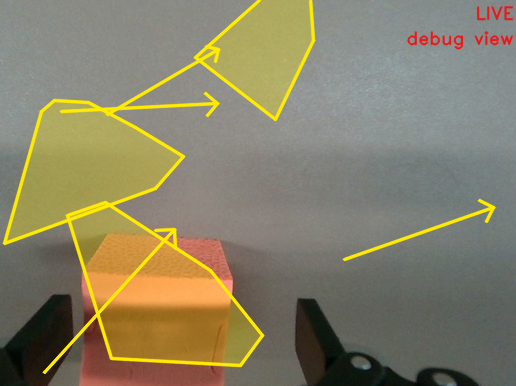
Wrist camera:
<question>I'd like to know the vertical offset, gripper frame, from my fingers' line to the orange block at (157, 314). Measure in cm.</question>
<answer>1.2 up</answer>
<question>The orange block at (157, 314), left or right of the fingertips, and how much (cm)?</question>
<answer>0.9 left</answer>
